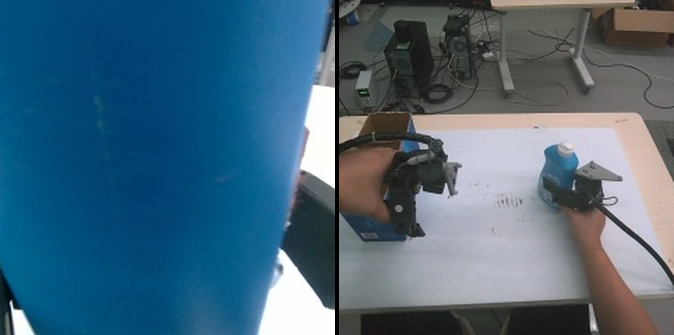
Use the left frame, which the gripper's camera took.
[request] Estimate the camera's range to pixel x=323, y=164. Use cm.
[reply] The camera is 21.9 centimetres from pixel x=323, y=164.
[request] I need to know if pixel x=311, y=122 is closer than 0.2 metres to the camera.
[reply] no
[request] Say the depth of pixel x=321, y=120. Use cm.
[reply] Close to 26.6 centimetres.
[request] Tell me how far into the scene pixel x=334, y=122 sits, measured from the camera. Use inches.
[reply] Estimated at 10.4 inches.
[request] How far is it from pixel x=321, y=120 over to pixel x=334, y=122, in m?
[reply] roughly 0.009 metres
